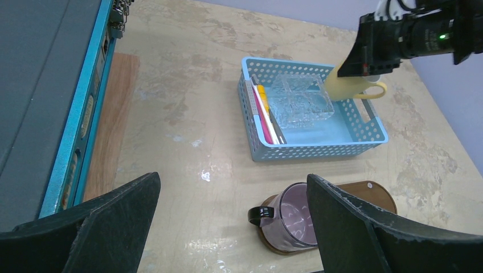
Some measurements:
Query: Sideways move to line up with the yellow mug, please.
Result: 0.218 metres right
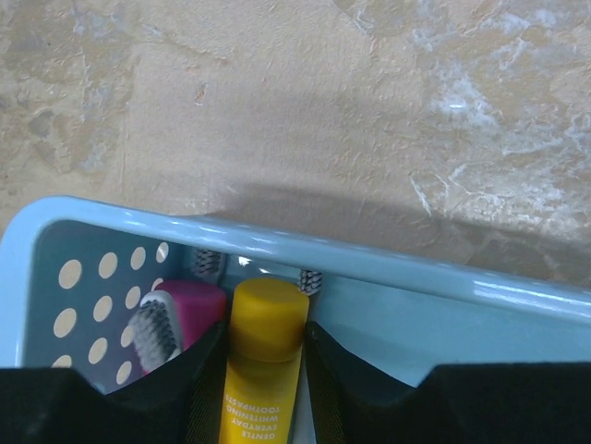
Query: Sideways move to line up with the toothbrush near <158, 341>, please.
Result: 0.037 metres left
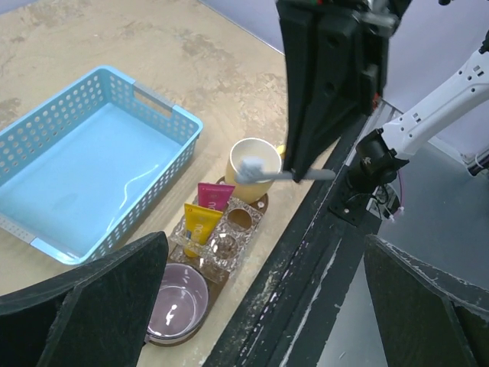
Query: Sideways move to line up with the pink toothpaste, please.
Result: 0.076 metres left
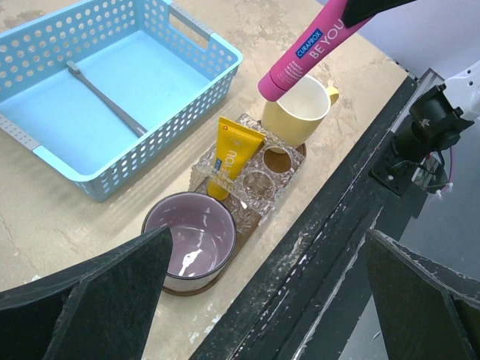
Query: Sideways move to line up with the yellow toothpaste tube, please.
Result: 0.035 metres left
